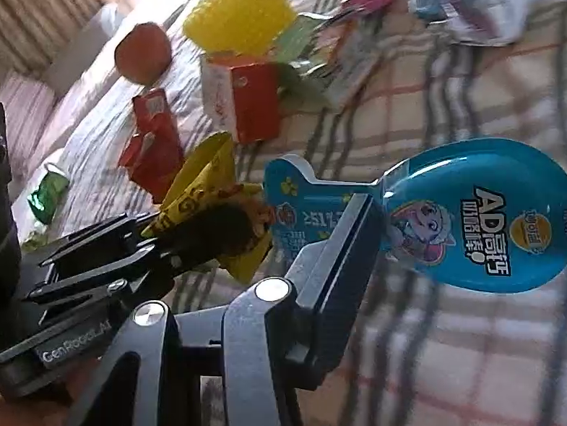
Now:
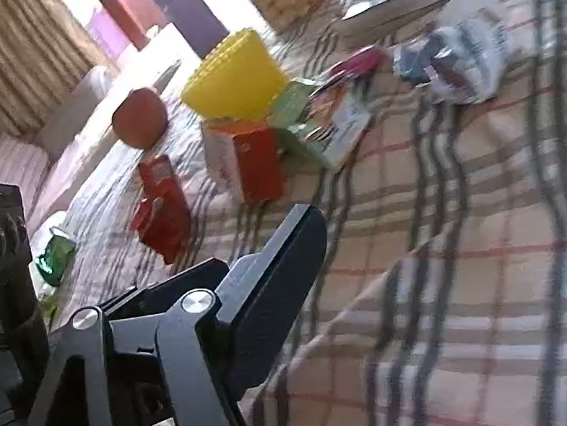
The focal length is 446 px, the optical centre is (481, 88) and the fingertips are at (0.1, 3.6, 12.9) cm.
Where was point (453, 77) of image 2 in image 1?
[474, 16]
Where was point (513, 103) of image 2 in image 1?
[538, 49]
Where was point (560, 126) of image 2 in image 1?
out of view
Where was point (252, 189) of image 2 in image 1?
[247, 128]
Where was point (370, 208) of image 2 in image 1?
[372, 154]
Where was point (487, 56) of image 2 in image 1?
out of view
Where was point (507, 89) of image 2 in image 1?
[531, 34]
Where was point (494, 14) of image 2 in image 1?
out of view
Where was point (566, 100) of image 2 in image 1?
out of view
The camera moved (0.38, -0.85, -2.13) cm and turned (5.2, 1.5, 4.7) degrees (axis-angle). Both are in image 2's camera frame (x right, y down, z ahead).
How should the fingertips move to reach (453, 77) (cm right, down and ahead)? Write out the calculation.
Match in image 1: (474, 16)
Lens distortion: small
With the camera's turn undone = (474, 16) rotated by (-5.2, -1.5, -4.7) degrees = (458, 58)
Shift in y = 58 - 77 = -19 px
Pixels from centre = 58 - 88 = -30 px
Depth = (focal length · move down - pixels from centre · move ahead) / shift = (446 · (-0.85) - (-30) · (-2.13)) / (-19) = (-379.1 - 63.9) / (-19) = -443 / (-19) = 23.3 cm
Right of the camera = (x - centre x) · depth / focal length = (453 - 481) · 23.3 / 446 = -1.5 cm
Down from the camera = (y - centre y) · depth / focal length = (77 - 88) · 23.3 / 446 = -0.6 cm
Offset = (right, down, depth) - fingertips = (-1.5, -0.6, 23.3) - (0.1, 3.6, 12.9) = (-1.6, -4.2, 10.4) cm
Between the fingers? no
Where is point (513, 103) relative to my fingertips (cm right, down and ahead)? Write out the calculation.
Match in image 1: (538, 49)
Lens distortion: small
With the camera's turn undone = (538, 49) rotated by (-5.2, -1.5, -4.7) degrees = (524, 86)
Shift in y = 86 - 103 = -17 px
Pixels from centre = 86 - 88 = -2 px
Depth = (focal length · move down - pixels from centre · move ahead) / shift = (446 · (-0.85) - (-2) · (-2.13)) / (-17) = (-379.1 - 4.26) / (-17) = -383.36 / (-17) = 22.6 cm
Right of the camera = (x - centre x) · depth / focal length = (513 - 481) · 22.6 / 446 = 1.6 cm
Down from the camera = (y - centre y) · depth / focal length = (103 - 88) · 22.6 / 446 = 0.8 cm
Offset = (right, down, depth) - fingertips = (1.6, 0.8, 22.6) - (0.1, 3.6, 12.9) = (1.5, -2.8, 9.7) cm
Between the fingers? no
